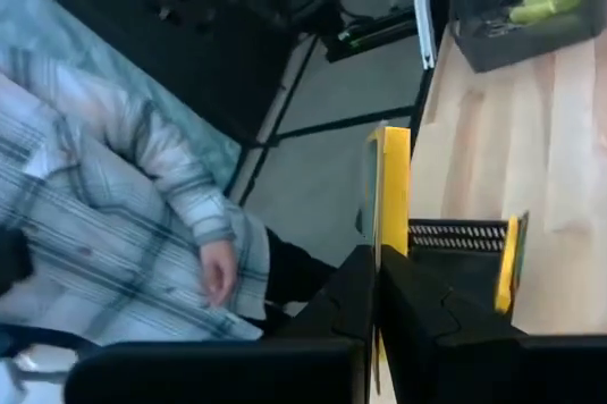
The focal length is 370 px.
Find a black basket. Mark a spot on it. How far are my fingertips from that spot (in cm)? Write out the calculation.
Where the fingertips would meet: at (382, 268), depth ~ 10.9 cm
Black basket: at (575, 26), depth ~ 47.5 cm
Ahead = object depth - fingertip depth = 47.5 - 10.9 = 36.6 cm
Right of the fingertips ~ 28.5 cm
Down from the fingertips ~ -24.9 cm
Distance = sqrt(ahead**2 + right**2 + down**2) = sqrt(36.6**2 + 28.5**2 + (-24.9)**2) = 52.6 cm
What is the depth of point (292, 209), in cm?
201.5
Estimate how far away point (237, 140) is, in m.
2.515
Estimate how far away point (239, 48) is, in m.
2.575
